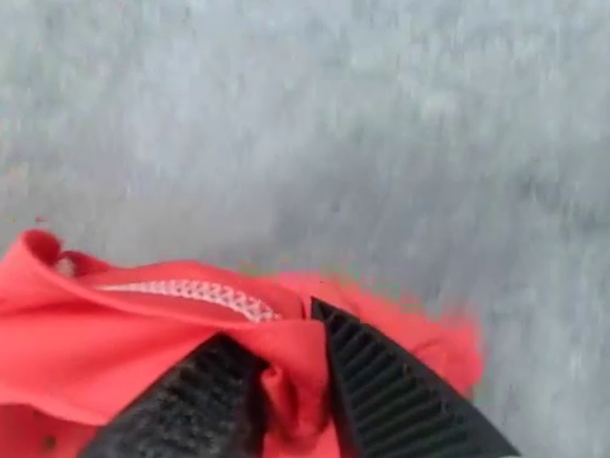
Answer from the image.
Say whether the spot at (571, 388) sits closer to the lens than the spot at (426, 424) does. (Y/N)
N
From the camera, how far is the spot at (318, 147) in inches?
10.3 in
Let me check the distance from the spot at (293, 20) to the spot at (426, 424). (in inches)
8.7 in
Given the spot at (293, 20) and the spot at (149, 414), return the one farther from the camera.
The spot at (293, 20)
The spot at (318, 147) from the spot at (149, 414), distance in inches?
7.2 in
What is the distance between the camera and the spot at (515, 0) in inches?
9.9 in
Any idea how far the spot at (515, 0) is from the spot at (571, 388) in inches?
6.7 in
